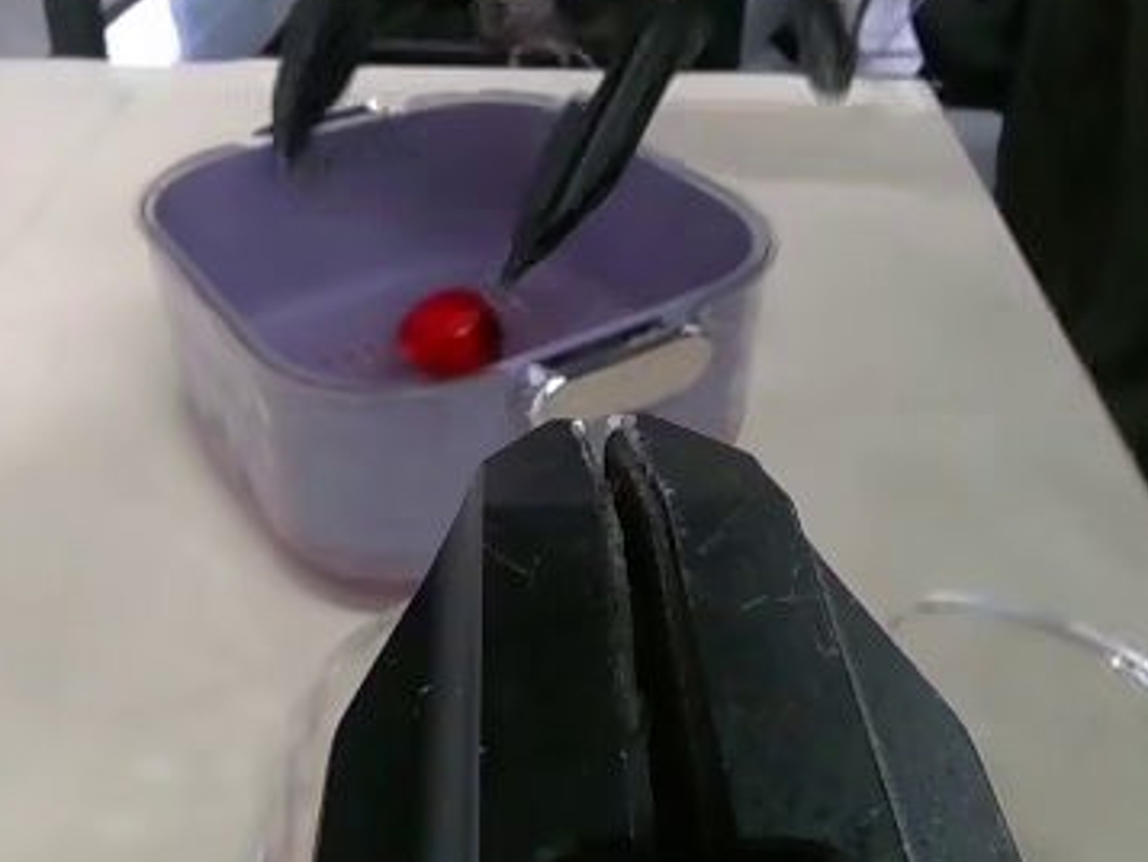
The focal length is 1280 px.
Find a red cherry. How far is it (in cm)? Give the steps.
Location: (455, 329)
Edges: (400, 334), (500, 334)
Apparent size = 500 − 400 = 100 px
True size ≈ 3.0 cm
Depth = focal length × true size / apparent size = 1280 × 3.0 / 100 = 38.4 cm
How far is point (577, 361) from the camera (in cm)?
29.5
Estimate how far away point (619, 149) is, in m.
0.321
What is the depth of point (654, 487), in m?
0.077
